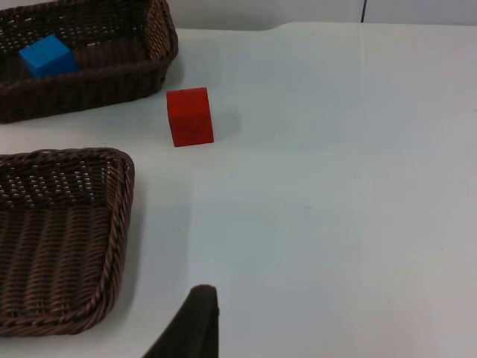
Listing the red cube @ x=188, y=104 and the blue cube @ x=47, y=57 by position from left to right, someone accidentally reversed the order. Which ended up last, the blue cube @ x=47, y=57 or the red cube @ x=188, y=104?
Answer:
the blue cube
If the red cube @ x=188, y=104 were shoved sideways into the blue cube @ x=47, y=57, which side of the red cube @ x=188, y=104 would take the hit, left or right, as the camera sees it?
Answer:
left
